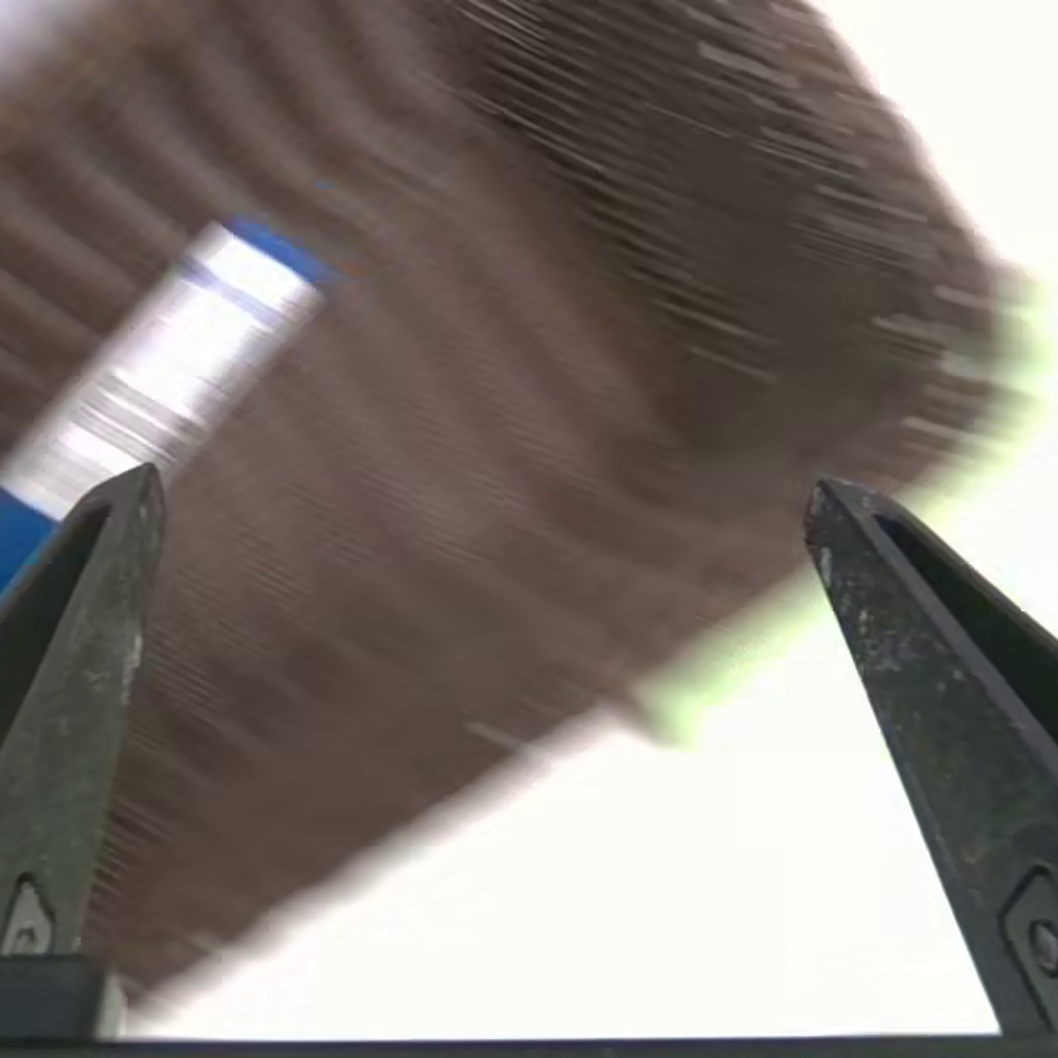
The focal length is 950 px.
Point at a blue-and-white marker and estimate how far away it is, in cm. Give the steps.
Position in the image: (178, 365)
Opposite edges: (75, 383), (175, 470)
Span in pixels = sqrt((175 - 75)^2 + (470 - 383)^2) = 133 px
True span ≈ 4.1 cm
Distance = focal length * true span / span in pixels = 950 * 4.1 / 133 = 29.3 cm
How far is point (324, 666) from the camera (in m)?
0.276
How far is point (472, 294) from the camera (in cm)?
28.0
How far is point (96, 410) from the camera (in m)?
0.287
